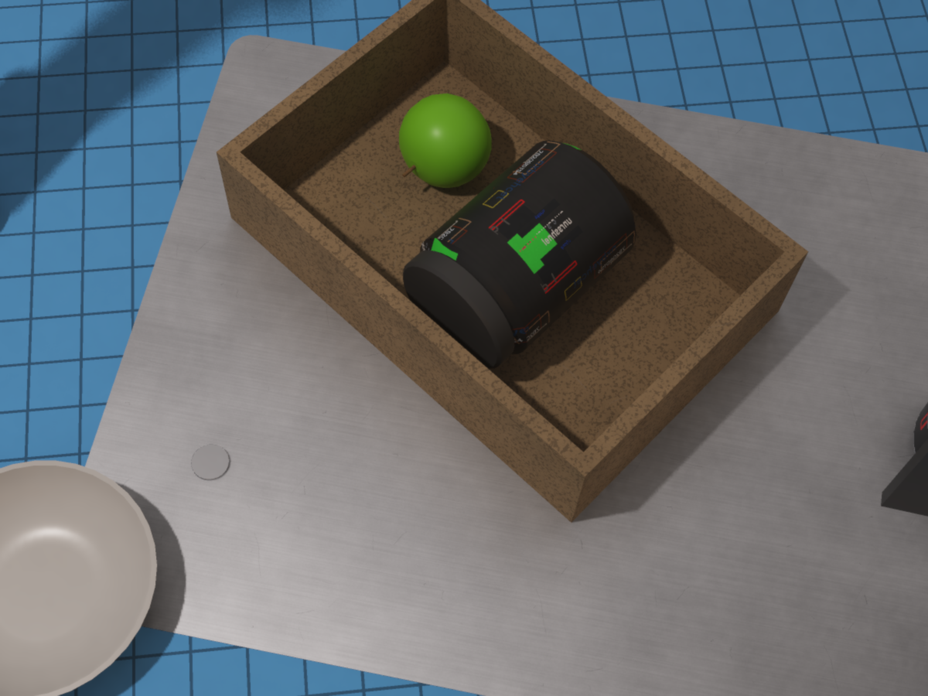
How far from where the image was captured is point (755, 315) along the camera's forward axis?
82.0cm

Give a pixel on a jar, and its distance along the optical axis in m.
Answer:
(522, 251), 0.790 m

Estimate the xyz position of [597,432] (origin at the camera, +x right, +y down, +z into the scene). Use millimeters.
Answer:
(81, 52, 834)

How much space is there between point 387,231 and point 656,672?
32.7cm

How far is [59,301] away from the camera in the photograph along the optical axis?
868 mm

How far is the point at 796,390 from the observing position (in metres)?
0.855

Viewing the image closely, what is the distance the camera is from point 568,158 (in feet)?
2.683

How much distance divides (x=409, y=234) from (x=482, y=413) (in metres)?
0.156

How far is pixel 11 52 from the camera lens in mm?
954

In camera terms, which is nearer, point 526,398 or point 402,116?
point 526,398

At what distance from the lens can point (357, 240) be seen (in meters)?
0.890

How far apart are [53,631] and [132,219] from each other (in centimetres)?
27.5

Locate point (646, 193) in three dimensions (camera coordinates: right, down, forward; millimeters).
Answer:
(118, -99, 881)

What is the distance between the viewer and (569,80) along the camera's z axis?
864 mm

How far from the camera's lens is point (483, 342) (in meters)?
0.802

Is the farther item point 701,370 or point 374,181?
point 374,181

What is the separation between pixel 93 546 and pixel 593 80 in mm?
460
